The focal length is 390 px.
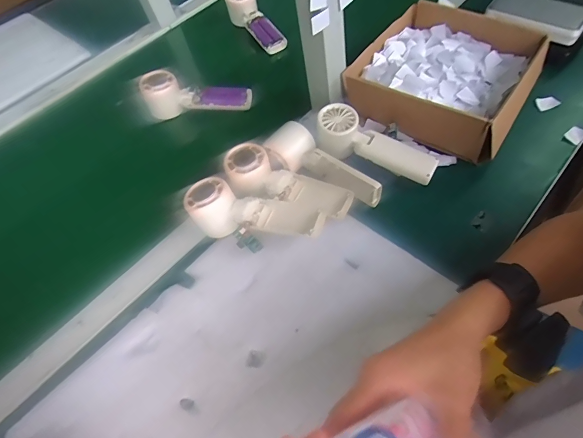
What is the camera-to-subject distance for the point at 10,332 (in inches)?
29.97

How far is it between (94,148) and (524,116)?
0.742 meters

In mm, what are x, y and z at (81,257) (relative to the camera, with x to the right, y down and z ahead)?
(-418, 77, 805)

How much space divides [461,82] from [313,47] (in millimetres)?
211

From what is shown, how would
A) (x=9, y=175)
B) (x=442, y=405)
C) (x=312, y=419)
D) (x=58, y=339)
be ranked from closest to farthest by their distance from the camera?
(x=442, y=405) → (x=312, y=419) → (x=58, y=339) → (x=9, y=175)

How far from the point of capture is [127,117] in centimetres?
74.8

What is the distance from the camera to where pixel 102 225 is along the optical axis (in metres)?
0.814

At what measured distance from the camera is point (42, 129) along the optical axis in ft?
2.346

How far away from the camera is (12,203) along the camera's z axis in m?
0.729

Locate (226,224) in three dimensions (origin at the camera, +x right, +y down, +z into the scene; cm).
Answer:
(-7.4, 0.7, 45.5)

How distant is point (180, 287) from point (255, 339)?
11.0 cm

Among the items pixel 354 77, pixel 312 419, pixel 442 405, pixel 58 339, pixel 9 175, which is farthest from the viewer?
pixel 9 175

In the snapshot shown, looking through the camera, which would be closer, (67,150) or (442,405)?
(442,405)

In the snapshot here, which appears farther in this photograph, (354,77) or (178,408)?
(354,77)

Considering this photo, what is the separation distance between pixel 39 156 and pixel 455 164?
70.8 cm

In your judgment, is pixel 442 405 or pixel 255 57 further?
pixel 255 57

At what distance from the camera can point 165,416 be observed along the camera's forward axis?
1.244 feet

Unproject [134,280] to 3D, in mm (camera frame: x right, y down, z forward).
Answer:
(-186, 74, 477)

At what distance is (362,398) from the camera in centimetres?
25.5

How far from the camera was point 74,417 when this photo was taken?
0.389 metres

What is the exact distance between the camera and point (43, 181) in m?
0.746

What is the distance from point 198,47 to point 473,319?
29.49 inches

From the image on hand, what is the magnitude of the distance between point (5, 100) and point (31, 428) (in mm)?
584
